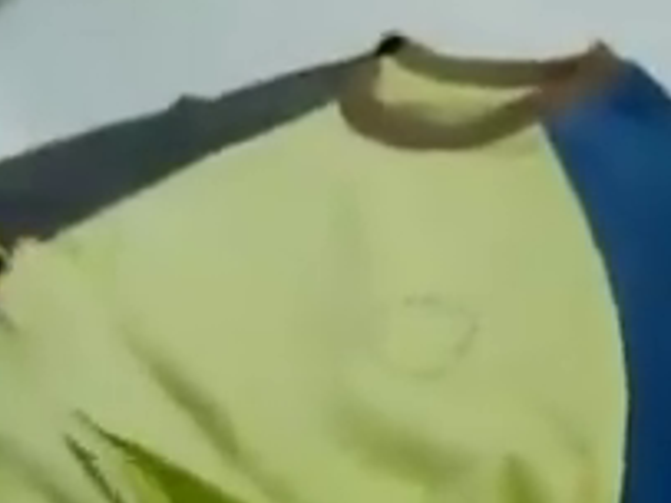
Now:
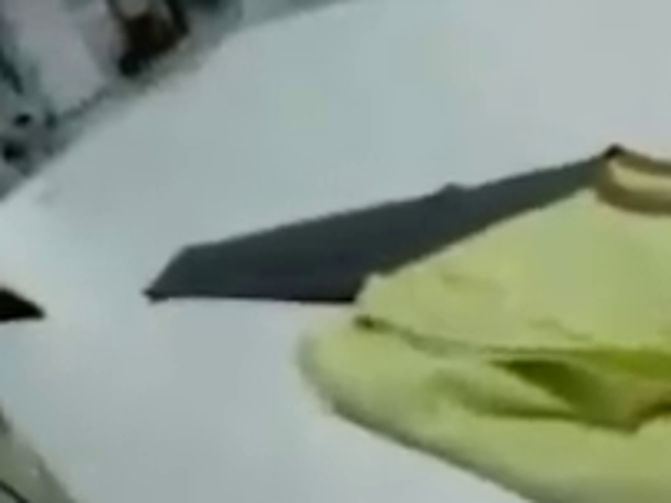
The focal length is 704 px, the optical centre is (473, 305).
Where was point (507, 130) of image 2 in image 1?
[293, 17]
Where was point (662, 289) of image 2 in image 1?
[359, 302]
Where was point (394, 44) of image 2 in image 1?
out of view
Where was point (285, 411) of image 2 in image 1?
out of view
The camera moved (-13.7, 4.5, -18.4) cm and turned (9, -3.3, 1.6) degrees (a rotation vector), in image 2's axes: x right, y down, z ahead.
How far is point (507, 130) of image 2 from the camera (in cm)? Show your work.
Same point in image 1: (293, 17)
Lens distortion: too large to triangulate
Depth ≈ 66.8 cm
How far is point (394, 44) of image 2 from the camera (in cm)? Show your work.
Same point in image 1: out of view, so can't triangulate
Depth ≈ 108.2 cm
